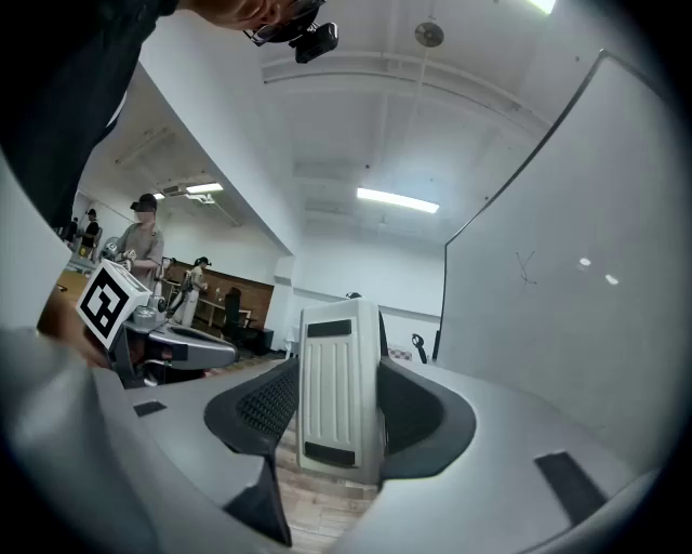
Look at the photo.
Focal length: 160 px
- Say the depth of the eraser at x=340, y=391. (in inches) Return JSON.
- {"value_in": 3.1}
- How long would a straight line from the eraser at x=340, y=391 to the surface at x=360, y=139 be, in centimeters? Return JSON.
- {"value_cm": 283.0}
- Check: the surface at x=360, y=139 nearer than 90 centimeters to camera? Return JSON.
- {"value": false}
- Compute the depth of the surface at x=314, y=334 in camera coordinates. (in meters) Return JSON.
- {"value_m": 0.097}
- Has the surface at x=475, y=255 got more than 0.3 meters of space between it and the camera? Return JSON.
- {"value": true}
